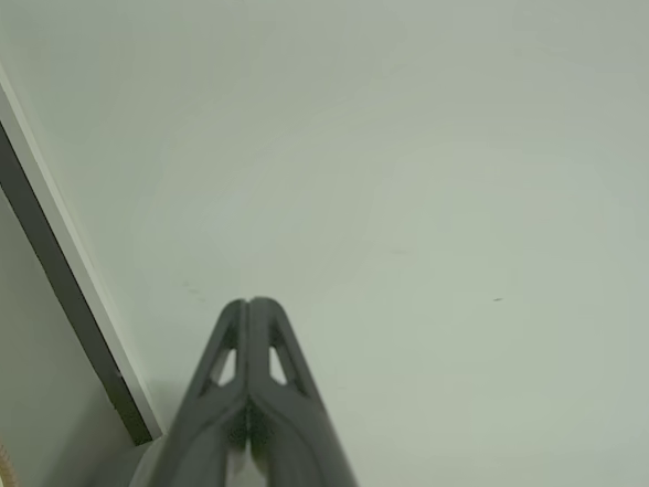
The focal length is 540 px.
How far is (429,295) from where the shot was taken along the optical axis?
694 millimetres

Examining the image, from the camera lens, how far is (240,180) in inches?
25.60

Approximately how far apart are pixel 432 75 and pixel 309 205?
0.646 feet

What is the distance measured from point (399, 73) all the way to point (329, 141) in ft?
0.33

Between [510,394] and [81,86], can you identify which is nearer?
[81,86]

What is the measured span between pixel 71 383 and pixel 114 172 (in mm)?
338

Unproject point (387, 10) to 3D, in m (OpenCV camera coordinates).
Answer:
(0.058, -0.222, 0.548)

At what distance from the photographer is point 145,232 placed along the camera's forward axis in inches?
27.25

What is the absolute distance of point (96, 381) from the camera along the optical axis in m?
0.81

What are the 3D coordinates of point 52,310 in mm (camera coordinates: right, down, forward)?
(-394, 95, 725)

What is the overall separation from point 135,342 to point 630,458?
2.298ft

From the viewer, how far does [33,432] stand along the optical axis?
2.114 ft

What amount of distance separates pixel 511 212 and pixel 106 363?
62.7cm

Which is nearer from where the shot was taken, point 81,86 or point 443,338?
point 81,86

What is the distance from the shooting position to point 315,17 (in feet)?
1.80

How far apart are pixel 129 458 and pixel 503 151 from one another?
23.52 inches

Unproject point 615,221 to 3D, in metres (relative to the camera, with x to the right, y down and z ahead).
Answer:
(0.300, -0.021, 0.607)

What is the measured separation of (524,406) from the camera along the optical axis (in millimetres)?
718

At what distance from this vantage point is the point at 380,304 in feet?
2.33

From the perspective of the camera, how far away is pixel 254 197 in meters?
0.67

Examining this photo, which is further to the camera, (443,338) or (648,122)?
(443,338)
